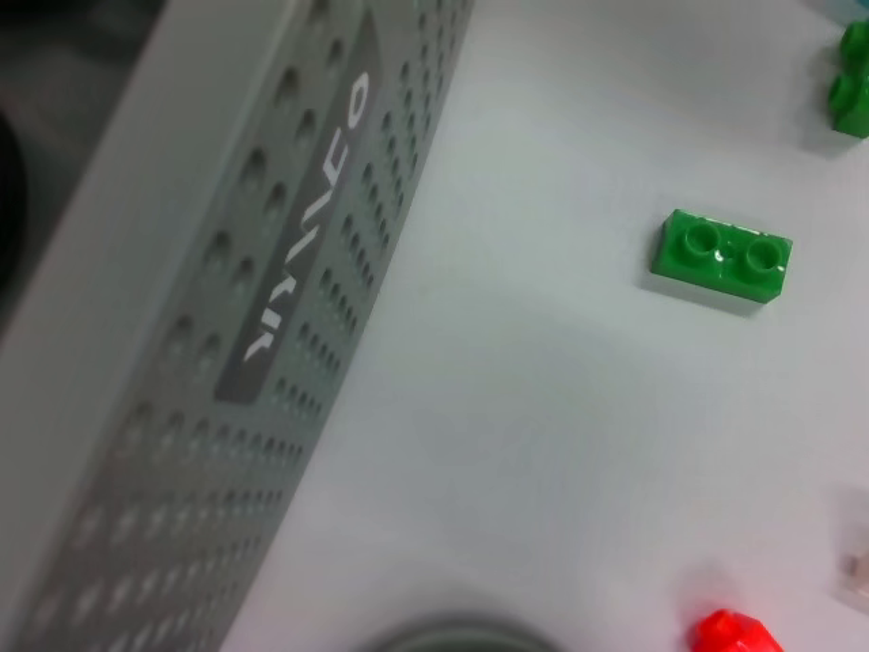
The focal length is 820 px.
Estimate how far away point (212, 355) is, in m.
0.106
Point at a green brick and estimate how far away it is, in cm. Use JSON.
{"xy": [704, 251], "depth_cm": 21.4}
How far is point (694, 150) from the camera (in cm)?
23.0
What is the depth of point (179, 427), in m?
0.105
